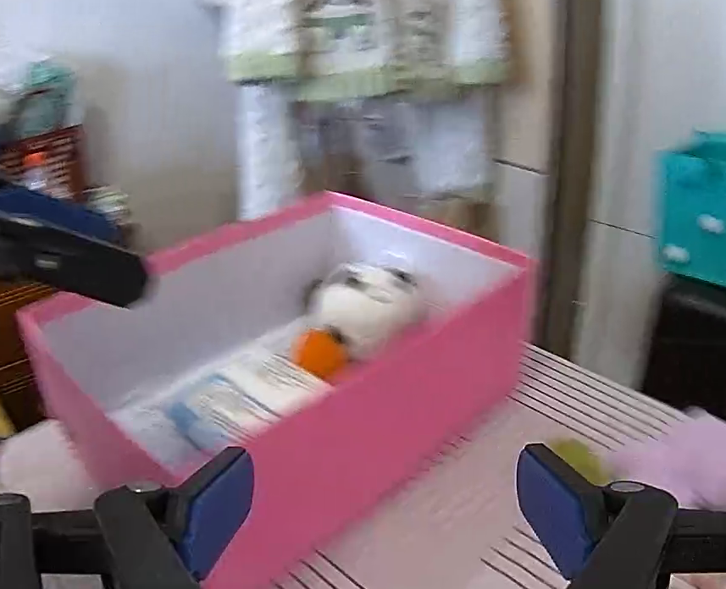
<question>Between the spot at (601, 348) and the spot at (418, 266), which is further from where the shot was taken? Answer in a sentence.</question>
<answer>Of the two, the spot at (418, 266) and the spot at (601, 348), the farther is the spot at (601, 348).</answer>
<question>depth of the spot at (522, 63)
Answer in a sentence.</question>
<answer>The z-distance from the camera to the spot at (522, 63) is 129.4 centimetres.</answer>
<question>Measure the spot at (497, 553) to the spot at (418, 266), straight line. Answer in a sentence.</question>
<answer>The actual distance between the spot at (497, 553) and the spot at (418, 266) is close to 24.3 centimetres.</answer>
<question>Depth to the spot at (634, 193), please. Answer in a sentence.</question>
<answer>The spot at (634, 193) is at a depth of 111.4 centimetres.</answer>
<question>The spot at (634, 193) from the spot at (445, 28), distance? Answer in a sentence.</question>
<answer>Between the spot at (634, 193) and the spot at (445, 28), the distance is 50.0 centimetres.</answer>
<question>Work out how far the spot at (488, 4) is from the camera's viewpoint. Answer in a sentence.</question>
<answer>In this image, the depth of the spot at (488, 4) is roughly 115.9 centimetres.</answer>
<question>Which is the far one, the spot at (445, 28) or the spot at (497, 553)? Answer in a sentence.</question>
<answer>Of the spot at (445, 28) and the spot at (497, 553), the one sitting further away is the spot at (445, 28).</answer>
